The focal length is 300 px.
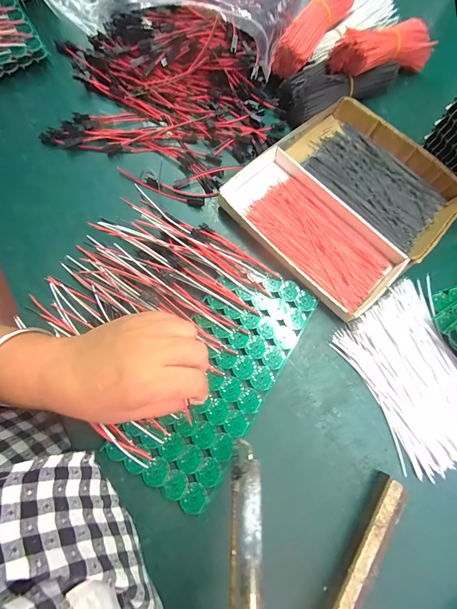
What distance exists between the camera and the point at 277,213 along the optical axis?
310mm

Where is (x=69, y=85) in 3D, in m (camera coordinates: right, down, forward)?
(-0.188, -0.258, 0.351)

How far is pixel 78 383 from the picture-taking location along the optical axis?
20.2 centimetres

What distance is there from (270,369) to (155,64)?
0.372 meters

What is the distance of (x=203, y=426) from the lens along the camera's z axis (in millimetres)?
256

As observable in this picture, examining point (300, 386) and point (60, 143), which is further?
point (60, 143)

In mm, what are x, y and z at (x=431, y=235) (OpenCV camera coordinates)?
(210, -71, 308)

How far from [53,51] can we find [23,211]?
22.6 cm

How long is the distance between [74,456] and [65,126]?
13.33 inches

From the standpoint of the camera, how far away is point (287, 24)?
33.0 centimetres

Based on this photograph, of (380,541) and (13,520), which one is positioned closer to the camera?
(13,520)

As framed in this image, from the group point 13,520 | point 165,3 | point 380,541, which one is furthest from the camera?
point 165,3

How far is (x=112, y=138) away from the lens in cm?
33.6

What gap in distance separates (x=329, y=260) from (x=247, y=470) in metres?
0.207

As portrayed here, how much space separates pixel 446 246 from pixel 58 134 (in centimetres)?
44.7

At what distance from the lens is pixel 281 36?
326 mm

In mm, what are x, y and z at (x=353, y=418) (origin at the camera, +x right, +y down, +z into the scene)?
(114, 105, 273)

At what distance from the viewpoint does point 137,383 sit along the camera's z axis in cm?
19.8

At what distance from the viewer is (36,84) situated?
1.180 ft

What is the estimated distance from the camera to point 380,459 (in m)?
0.265

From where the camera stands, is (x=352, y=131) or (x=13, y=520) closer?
(x=13, y=520)

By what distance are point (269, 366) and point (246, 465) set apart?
3.53 inches

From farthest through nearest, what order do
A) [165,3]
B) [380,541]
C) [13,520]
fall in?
[165,3] > [380,541] > [13,520]
